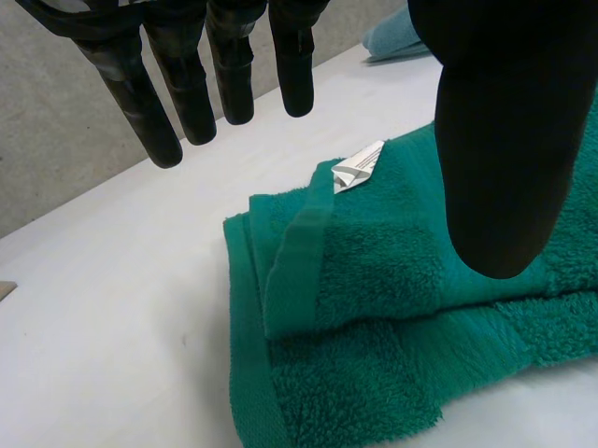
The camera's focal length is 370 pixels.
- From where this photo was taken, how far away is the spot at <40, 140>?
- 22in
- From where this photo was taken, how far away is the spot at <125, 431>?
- 7in
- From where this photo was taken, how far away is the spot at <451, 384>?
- 5in
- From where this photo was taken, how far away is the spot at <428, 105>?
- 15in
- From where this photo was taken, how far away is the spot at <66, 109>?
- 23in
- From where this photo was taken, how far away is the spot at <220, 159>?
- 19in
